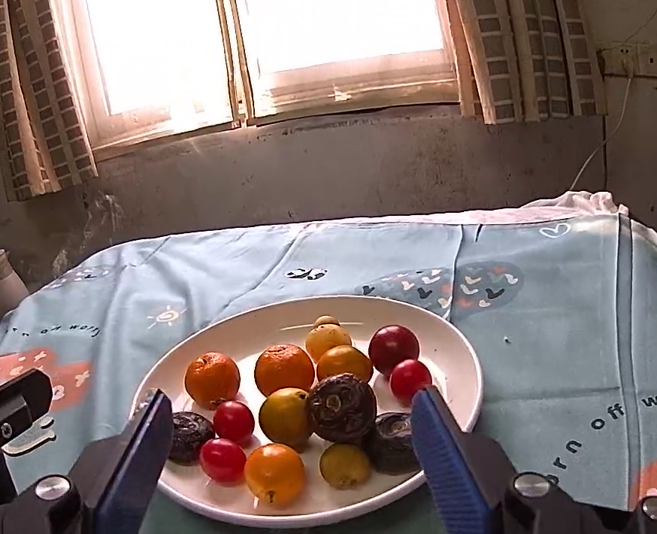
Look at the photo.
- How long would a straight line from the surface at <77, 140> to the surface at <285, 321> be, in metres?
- A straight line from the surface at <77, 140> to the surface at <285, 321> would be 1.020 m long.
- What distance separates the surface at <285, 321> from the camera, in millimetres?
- In camera coordinates, the surface at <285, 321> has a depth of 428 mm.
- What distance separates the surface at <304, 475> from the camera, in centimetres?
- Relative to the camera, the surface at <304, 475> sits at a depth of 24.9 cm.
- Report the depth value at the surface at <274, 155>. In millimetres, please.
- In camera coordinates, the surface at <274, 155> has a depth of 1161 mm.
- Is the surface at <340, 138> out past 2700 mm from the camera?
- No.
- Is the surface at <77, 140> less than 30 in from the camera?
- No.
